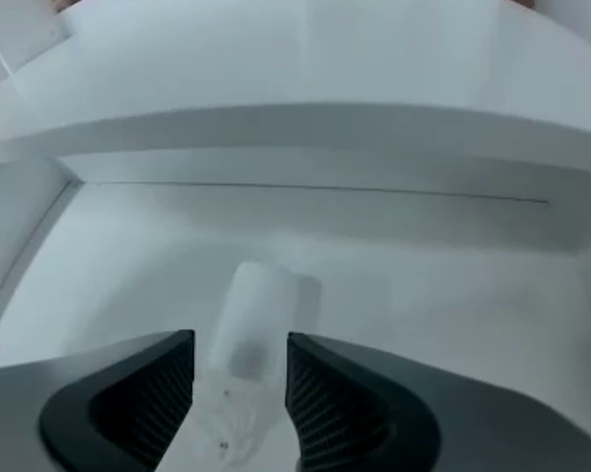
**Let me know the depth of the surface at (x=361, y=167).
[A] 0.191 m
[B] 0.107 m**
[A]

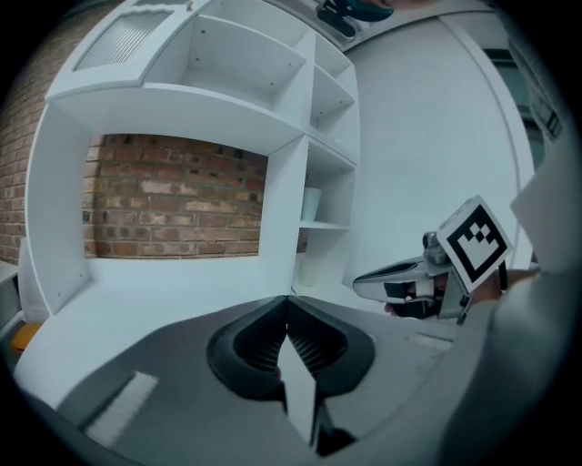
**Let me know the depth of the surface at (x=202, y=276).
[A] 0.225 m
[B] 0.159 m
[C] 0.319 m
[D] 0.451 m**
[D]

